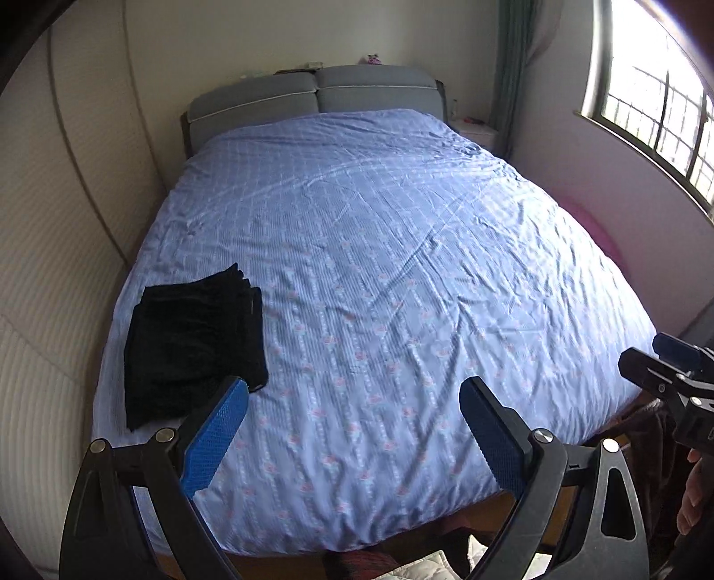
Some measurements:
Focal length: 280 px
For the spot at (250, 294) and the spot at (276, 134), whose distance to the camera is larger? -> The spot at (276, 134), by depth.
What's the range from the camera to the spot at (319, 361)? [meters] -> Approximately 0.516 m.
Between the spot at (388, 111) and the spot at (399, 167), which is further from where the shot was taken? -> The spot at (388, 111) is further away.
Give me the range from the camera to the spot at (146, 169). [meters] -> I'd say 1.523 m.
What's the distance to the spot at (271, 216) from the camera position? [meters] -> The camera is 0.812 m from the spot at (271, 216).
how far away is the spot at (276, 134) from the spot at (146, 169)
[meters] -> 1.239 m
